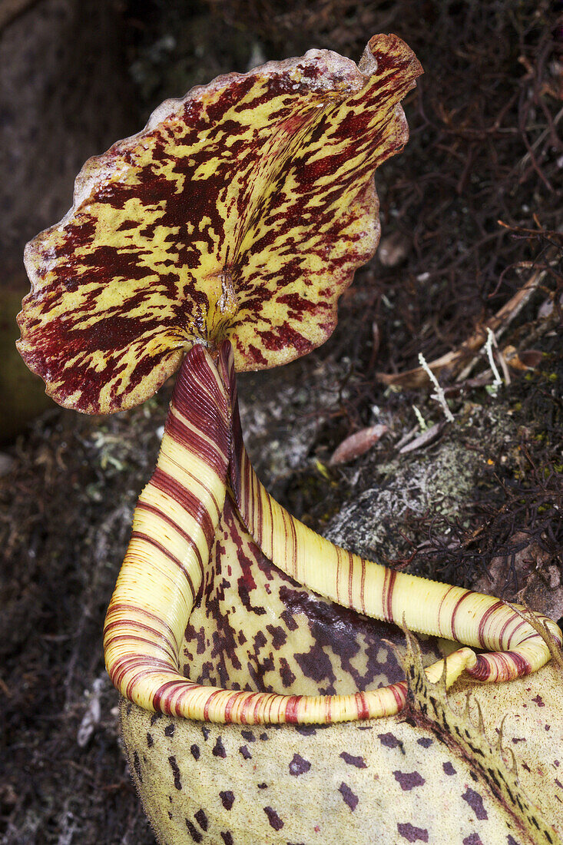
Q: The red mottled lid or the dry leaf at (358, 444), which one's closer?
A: the red mottled lid
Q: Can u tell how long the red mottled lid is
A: around 73 millimetres
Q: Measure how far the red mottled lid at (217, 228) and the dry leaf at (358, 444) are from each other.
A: around 66 millimetres
